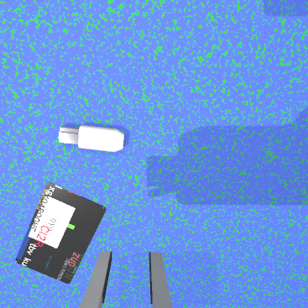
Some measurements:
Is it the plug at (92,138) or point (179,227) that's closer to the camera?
plug at (92,138)

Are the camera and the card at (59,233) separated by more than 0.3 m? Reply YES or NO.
NO

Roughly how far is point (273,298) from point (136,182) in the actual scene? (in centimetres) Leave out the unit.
16.9

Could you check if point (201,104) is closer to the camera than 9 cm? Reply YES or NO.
NO

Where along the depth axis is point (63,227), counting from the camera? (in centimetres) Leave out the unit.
21.5

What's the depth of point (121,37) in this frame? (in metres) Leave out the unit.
0.184

